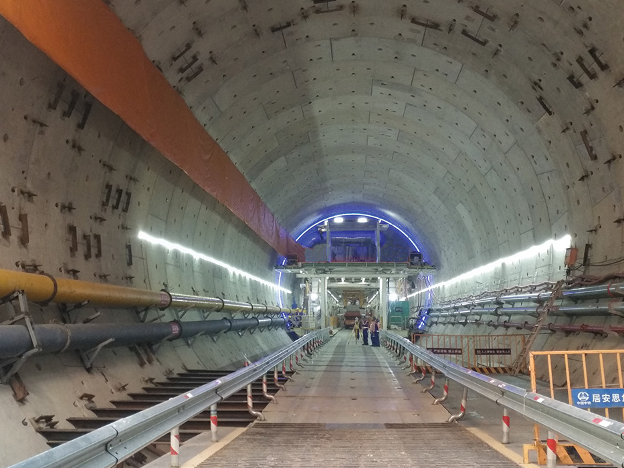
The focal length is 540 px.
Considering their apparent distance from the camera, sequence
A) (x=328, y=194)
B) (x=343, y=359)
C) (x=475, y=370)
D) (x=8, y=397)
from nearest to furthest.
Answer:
(x=8, y=397) → (x=475, y=370) → (x=343, y=359) → (x=328, y=194)

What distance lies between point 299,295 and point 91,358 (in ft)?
115

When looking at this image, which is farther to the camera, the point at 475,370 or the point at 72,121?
the point at 475,370

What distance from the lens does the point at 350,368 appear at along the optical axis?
15208 mm

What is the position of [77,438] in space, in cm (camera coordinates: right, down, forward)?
(-142, 124, 330)

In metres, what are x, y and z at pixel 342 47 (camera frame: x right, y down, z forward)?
(0.72, -4.50, 13.07)

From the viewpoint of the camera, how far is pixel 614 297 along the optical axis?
1033cm

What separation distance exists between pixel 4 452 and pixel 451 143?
14252 millimetres

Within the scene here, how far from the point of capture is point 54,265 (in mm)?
8849

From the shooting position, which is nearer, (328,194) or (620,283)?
(620,283)

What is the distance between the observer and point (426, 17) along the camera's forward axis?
36.7ft

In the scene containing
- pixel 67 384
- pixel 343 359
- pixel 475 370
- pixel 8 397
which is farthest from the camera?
pixel 343 359

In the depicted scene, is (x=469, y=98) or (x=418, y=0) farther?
(x=469, y=98)

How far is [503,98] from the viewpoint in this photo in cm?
1257

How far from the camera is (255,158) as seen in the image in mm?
17474

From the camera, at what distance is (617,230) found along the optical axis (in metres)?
10.7

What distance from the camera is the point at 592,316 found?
1117 cm

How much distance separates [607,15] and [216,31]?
6.71 meters

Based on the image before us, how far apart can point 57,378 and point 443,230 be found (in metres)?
20.1

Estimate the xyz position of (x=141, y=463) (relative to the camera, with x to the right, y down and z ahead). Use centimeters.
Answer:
(-232, 313, 740)

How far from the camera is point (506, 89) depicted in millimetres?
12135

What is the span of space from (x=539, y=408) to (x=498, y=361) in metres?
11.1

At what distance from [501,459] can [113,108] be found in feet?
21.7
